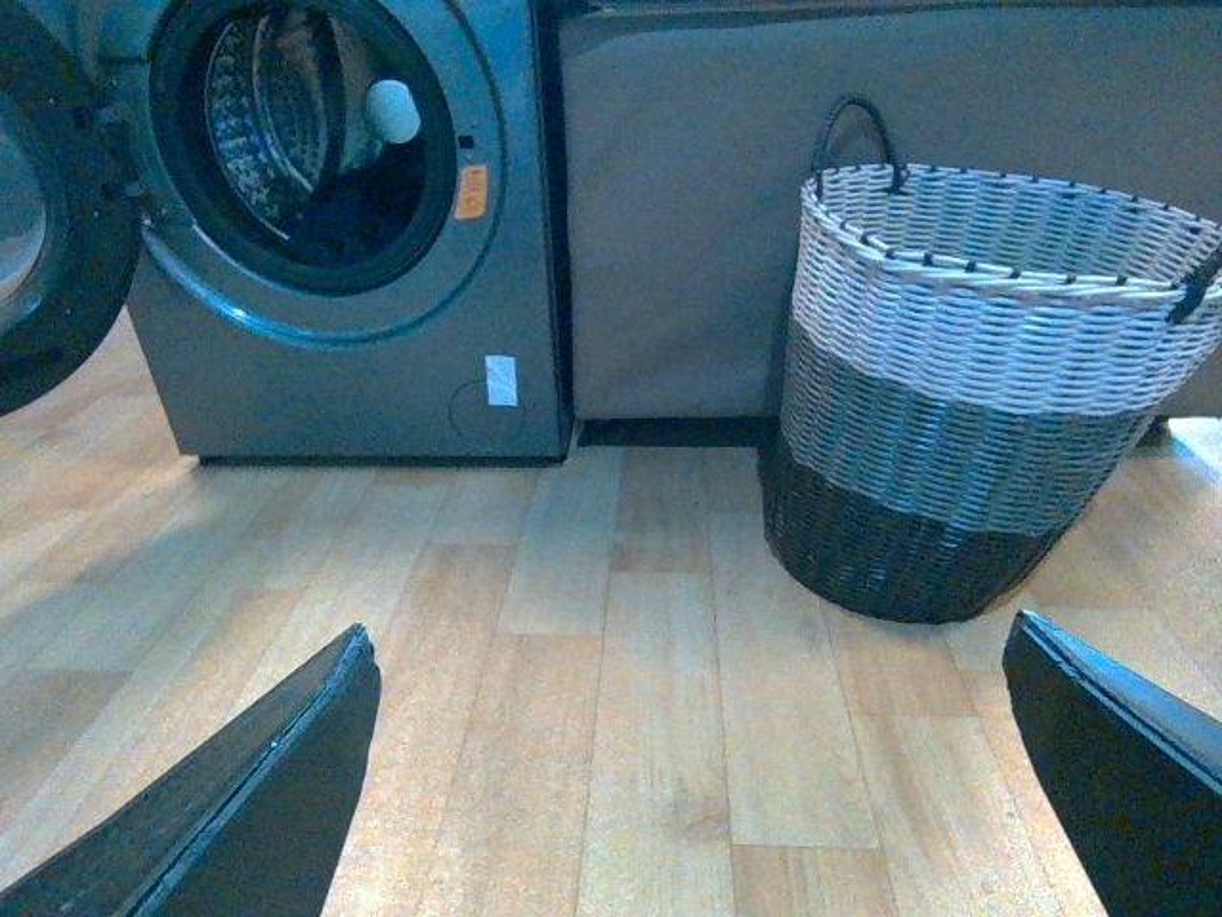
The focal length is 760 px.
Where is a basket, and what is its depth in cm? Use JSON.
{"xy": [995, 329], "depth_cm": 66.9}
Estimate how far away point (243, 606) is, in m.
0.906
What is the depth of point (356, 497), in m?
1.093
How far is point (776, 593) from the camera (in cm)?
91.5
